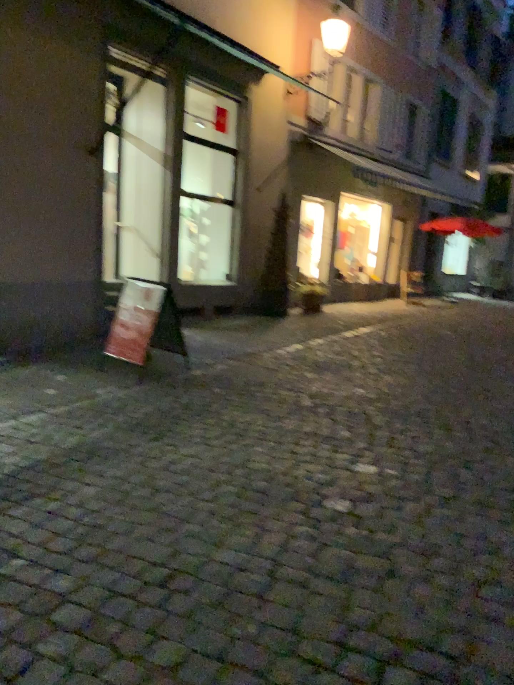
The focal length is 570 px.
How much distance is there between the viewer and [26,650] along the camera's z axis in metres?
1.93

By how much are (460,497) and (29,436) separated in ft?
9.72

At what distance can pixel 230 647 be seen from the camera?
1934mm

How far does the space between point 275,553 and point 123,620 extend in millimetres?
725

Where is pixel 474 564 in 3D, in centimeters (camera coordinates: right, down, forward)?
(92, 97, 241)

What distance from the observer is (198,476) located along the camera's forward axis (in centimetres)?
341

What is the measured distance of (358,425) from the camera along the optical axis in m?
4.35

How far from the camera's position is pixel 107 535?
272cm

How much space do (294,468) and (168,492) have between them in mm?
806

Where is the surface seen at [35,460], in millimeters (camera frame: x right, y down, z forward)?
(-1440, 816, 3703)

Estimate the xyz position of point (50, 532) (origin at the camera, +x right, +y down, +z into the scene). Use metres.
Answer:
(-1.00, 0.96, 2.76)

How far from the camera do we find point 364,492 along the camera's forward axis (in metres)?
3.16

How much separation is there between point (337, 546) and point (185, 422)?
2087mm

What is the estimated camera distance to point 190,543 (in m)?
2.62

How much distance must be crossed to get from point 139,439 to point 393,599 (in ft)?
7.74

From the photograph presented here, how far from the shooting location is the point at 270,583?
7.53 ft

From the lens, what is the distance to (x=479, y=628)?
6.54ft
